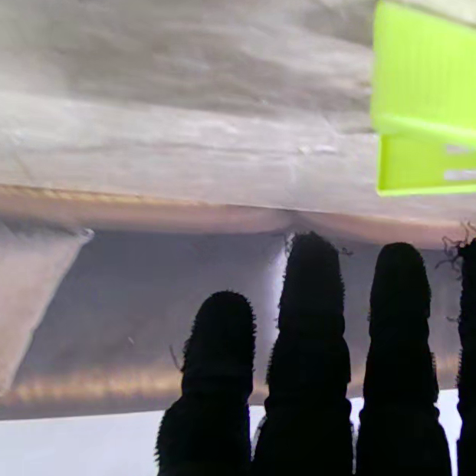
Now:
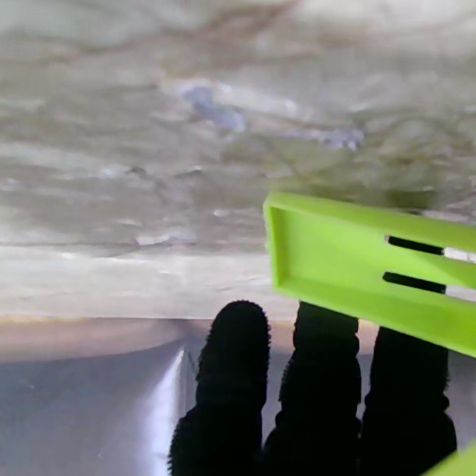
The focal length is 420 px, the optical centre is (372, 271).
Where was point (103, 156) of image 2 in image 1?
[310, 110]
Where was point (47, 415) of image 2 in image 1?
[205, 272]
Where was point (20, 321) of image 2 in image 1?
[182, 204]
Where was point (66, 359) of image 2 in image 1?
[214, 234]
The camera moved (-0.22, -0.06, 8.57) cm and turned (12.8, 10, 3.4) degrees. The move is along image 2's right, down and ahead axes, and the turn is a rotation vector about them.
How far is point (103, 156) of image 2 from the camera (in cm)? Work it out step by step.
Match in image 1: (310, 110)
Lens distortion: small
Without the rotation = (310, 110) rotated by (-12.8, -10, -3.4) degrees = (231, 212)
Disparity in x = 231 - 103 = 128 px
Pixels from centre = 231 - 372 = -141 px
Depth = (focal length * move right - pixels from centre * move ahead) / disparity = (420 * (-0.22) - (-141) * 8.57) / 128 = (-92.4 - (-1208.37)) / 128 = 1115.97 / 128 = 8.7 cm
